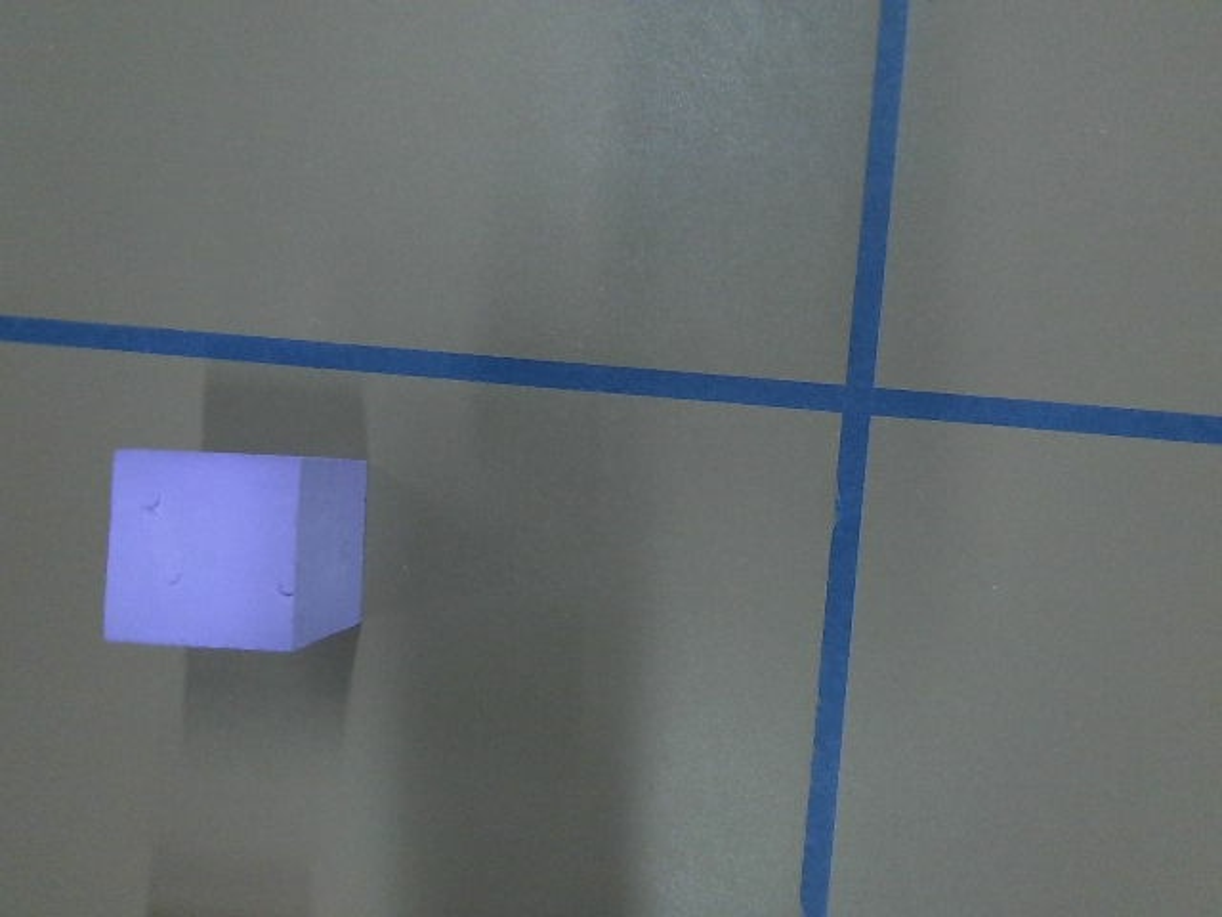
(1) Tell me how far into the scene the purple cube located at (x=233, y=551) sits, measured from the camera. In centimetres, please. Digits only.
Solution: 27.8
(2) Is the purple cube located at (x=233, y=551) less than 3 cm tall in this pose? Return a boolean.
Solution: false
